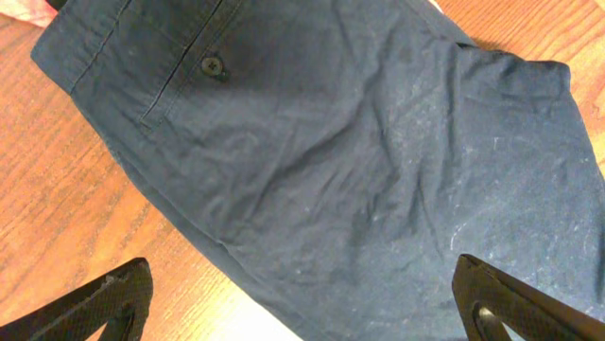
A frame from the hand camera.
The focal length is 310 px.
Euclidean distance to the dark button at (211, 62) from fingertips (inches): 8
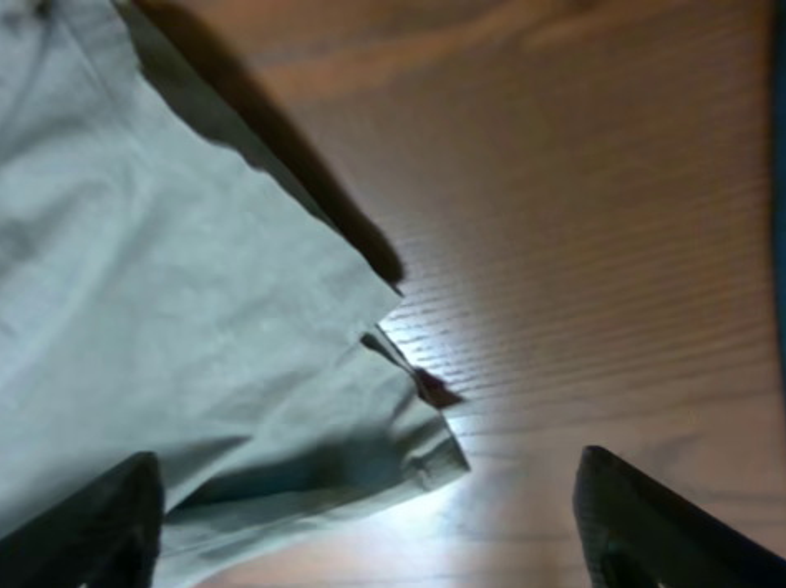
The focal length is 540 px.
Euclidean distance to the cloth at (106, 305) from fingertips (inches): 7
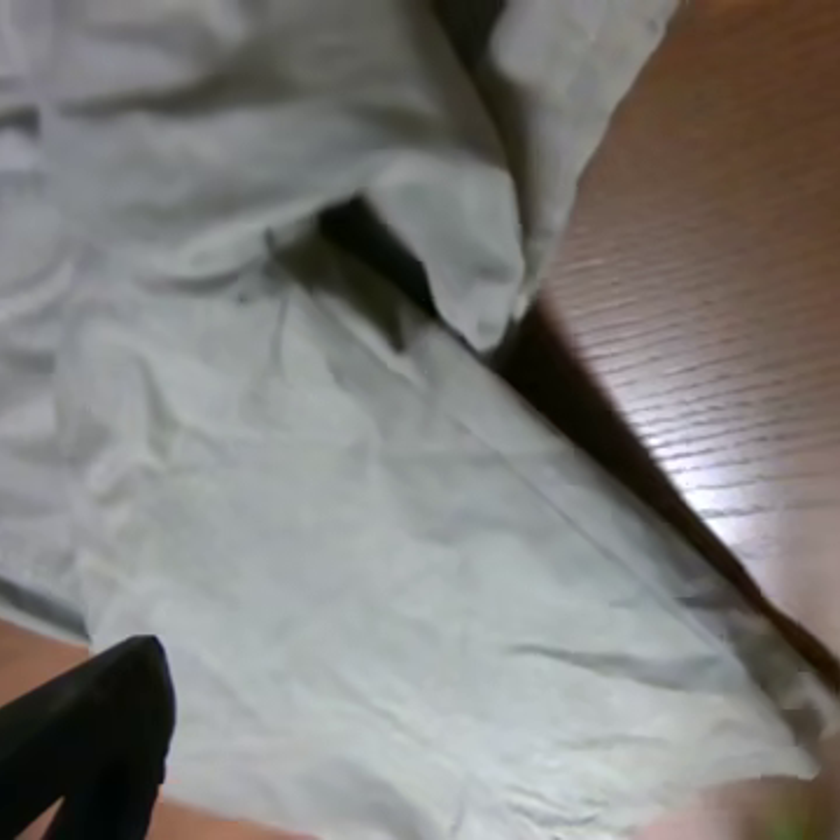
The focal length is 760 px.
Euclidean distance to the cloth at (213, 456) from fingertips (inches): 9
